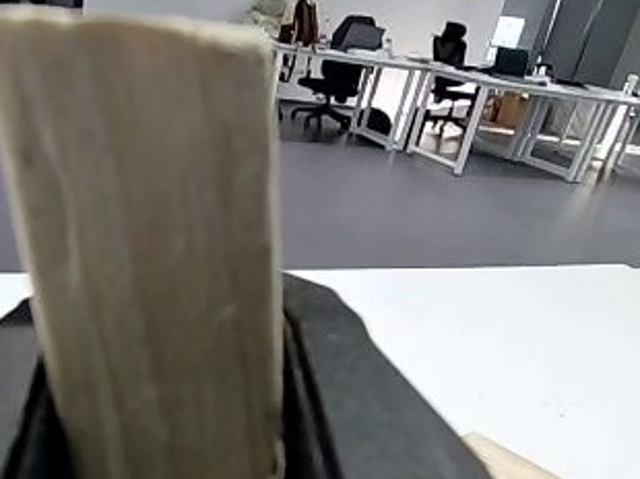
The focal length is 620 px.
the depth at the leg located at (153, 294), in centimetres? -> Roughly 6.0cm.
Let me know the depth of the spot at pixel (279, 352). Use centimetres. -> Close to 6.5cm.
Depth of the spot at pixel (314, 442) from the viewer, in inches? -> 2.4in, roughly.
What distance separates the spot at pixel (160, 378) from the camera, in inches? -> Its depth is about 2.4in.
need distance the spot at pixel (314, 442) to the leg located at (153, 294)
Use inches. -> Roughly 0.8in in a straight line.
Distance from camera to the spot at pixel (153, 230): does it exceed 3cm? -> yes
